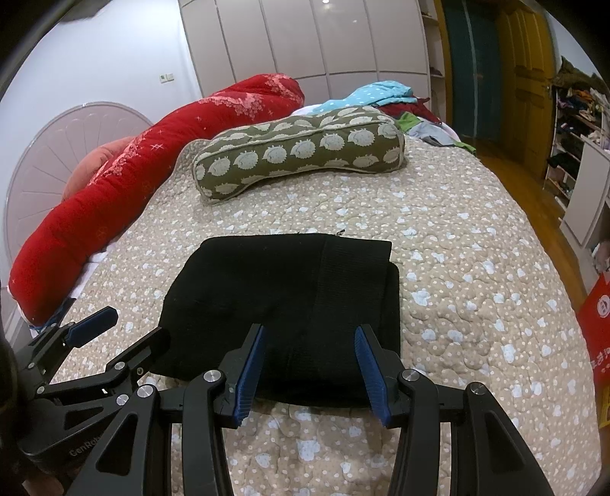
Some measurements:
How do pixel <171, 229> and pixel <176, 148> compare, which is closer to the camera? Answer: Pixel <171, 229>
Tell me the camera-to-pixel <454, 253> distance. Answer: 0.224 meters
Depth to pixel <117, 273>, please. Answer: 0.341 meters
